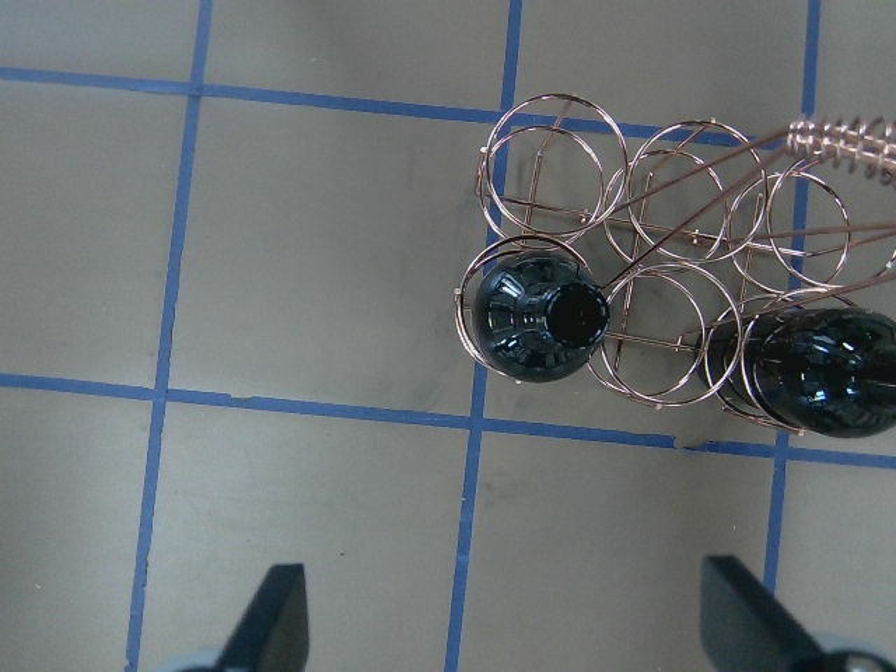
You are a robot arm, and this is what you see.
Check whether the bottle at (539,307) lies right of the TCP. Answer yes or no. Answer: Yes
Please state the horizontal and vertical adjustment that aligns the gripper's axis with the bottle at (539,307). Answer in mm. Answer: Right: 23 millimeters, up: 61 millimeters
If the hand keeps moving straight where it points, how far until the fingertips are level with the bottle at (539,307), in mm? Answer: 103 millimeters
